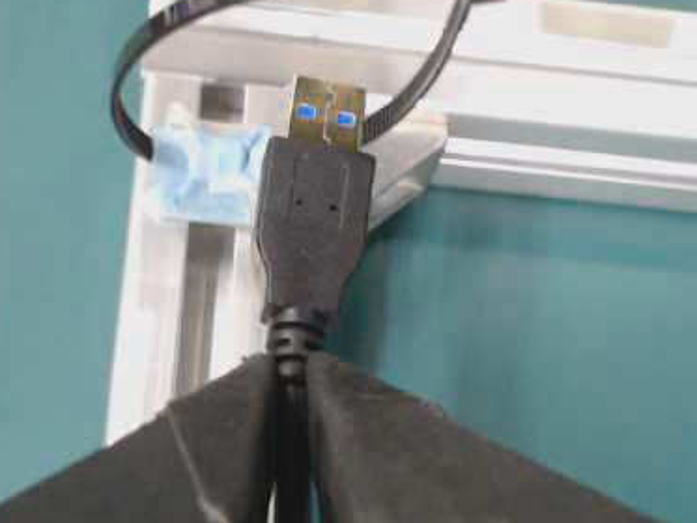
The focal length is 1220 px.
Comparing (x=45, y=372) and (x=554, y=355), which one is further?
(x=554, y=355)

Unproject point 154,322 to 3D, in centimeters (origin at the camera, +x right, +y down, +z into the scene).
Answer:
(-3.2, 1.0, 20.0)

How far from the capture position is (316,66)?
0.743ft

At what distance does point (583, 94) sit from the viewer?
0.237 m

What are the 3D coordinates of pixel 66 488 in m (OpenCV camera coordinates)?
(-0.022, 0.018, 0.093)

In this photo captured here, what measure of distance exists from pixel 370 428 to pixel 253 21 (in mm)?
128

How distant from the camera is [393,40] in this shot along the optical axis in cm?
23.1

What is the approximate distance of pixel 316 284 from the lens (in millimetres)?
163

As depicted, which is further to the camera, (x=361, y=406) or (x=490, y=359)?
(x=490, y=359)

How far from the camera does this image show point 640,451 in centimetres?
23.7

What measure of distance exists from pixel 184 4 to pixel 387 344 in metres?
0.090

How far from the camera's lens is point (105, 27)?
10.15 inches

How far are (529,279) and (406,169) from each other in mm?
39

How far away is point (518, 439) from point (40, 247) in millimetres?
99

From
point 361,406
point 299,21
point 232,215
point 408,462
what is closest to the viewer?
point 408,462

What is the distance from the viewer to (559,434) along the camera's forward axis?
236mm

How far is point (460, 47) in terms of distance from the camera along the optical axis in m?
0.235

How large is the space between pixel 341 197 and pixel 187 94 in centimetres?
6.2

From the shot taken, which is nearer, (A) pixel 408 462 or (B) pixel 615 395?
(A) pixel 408 462

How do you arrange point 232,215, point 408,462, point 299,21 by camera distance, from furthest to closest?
1. point 299,21
2. point 232,215
3. point 408,462

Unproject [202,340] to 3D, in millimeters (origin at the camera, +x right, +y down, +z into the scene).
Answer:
(-25, 13, 205)

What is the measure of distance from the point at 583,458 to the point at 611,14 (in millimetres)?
87

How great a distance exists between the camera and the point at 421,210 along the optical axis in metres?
0.252
